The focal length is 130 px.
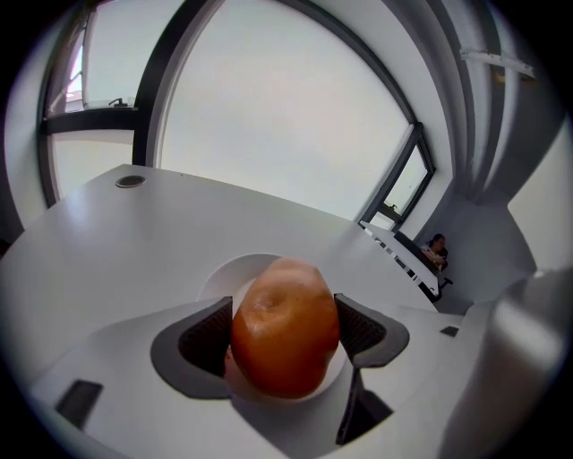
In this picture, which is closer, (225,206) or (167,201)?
(167,201)

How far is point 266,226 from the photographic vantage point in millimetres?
275

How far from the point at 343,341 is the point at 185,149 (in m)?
0.826

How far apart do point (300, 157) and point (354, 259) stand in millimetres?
649

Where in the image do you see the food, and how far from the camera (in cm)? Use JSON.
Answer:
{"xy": [286, 327], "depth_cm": 6.7}

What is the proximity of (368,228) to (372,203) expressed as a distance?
0.511m

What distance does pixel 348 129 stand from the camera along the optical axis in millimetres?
692

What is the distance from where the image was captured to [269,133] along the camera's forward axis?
59.2 cm

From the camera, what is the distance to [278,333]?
0.065 m

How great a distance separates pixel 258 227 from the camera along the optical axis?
0.260 meters

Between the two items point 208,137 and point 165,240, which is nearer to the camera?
point 165,240

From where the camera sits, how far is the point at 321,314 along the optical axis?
0.076m

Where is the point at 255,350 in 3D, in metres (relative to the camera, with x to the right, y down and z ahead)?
(-0.018, 0.070, 0.062)

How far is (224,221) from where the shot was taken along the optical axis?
0.228m

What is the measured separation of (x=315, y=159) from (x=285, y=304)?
0.854m

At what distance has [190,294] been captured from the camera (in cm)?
11.8

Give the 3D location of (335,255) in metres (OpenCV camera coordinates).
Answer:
(0.112, 0.058, 0.299)

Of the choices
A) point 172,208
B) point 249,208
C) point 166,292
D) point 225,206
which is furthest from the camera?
point 249,208
